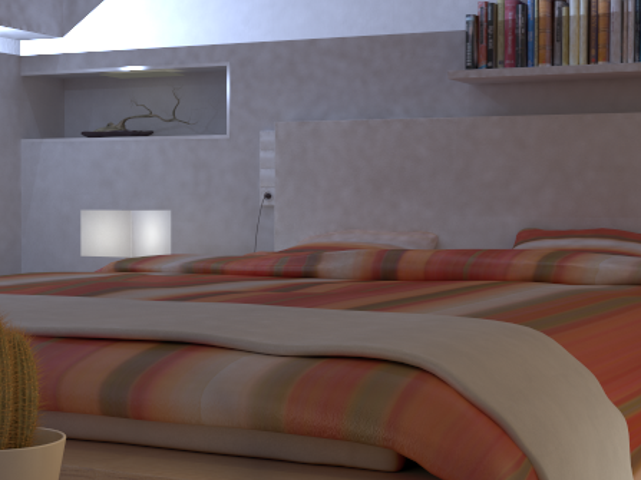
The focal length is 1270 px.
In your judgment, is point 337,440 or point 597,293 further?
point 597,293

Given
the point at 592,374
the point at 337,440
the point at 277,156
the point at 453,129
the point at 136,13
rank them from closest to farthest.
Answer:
1. the point at 337,440
2. the point at 592,374
3. the point at 453,129
4. the point at 277,156
5. the point at 136,13

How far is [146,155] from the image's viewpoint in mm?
5160

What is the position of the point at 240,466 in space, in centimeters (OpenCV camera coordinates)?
(-10, 29, 161)

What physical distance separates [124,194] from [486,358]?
3.66m

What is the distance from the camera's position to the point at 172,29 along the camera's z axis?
16.7ft

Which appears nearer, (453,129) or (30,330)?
(30,330)

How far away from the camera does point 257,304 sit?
2453mm

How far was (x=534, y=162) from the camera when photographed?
4.35 m

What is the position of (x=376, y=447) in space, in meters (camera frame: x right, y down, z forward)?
(0.07, 0.26, 1.58)

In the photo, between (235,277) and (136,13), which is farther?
(136,13)

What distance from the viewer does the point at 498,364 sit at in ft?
5.64

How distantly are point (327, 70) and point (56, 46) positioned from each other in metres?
1.27

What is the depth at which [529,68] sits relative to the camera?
13.8 feet

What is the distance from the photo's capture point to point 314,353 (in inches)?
66.9

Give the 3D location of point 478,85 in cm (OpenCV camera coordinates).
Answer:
(56, -55, 453)

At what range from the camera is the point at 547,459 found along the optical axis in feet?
5.17

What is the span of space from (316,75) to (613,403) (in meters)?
3.00

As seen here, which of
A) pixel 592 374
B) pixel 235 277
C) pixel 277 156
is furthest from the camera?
pixel 277 156

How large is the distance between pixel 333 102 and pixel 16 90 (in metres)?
1.48

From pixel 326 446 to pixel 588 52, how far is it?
287cm

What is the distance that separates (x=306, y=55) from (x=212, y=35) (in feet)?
1.38

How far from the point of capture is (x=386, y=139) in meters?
4.58
